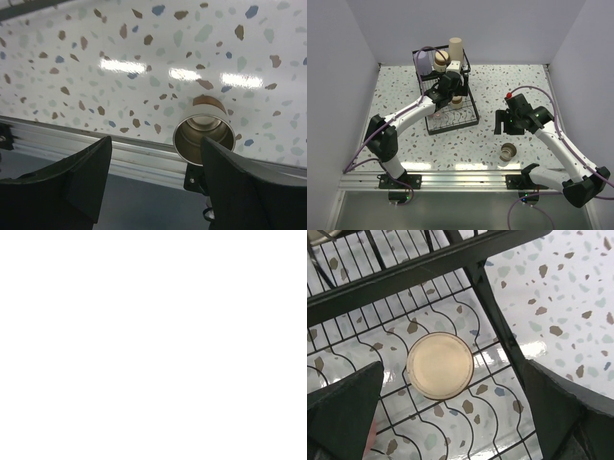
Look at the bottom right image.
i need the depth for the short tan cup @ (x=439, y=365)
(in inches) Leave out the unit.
9
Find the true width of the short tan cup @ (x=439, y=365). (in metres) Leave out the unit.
0.06
